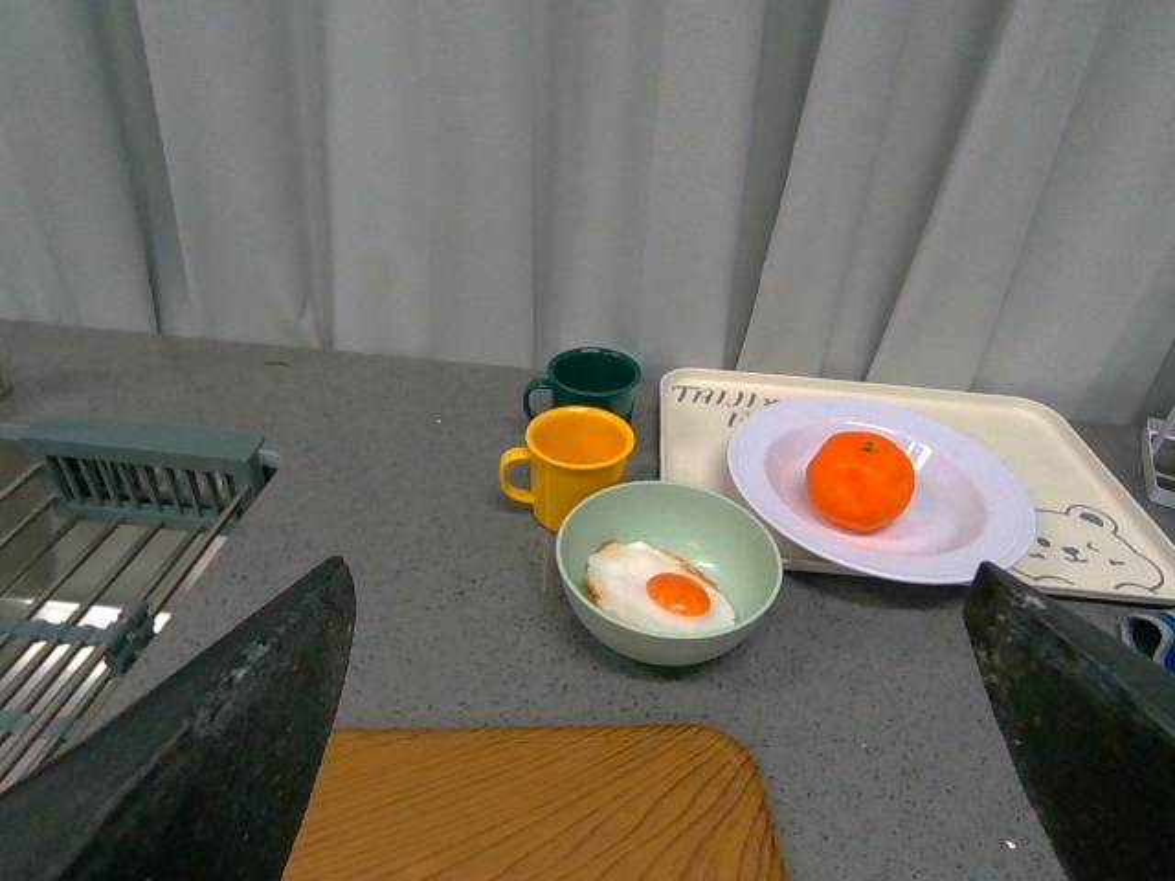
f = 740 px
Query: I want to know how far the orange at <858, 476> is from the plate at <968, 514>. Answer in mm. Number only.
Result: 117
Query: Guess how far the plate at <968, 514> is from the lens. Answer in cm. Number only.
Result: 56.5
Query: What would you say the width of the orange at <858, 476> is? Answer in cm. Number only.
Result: 7.3
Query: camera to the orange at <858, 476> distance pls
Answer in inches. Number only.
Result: 20.5
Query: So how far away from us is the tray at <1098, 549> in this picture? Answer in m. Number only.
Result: 0.558
